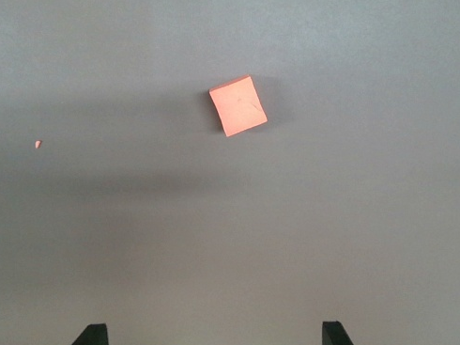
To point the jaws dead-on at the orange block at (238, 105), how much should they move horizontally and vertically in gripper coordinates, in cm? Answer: right: 1.3 and up: 14.0
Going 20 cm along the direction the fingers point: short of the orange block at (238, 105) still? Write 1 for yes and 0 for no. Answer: 1
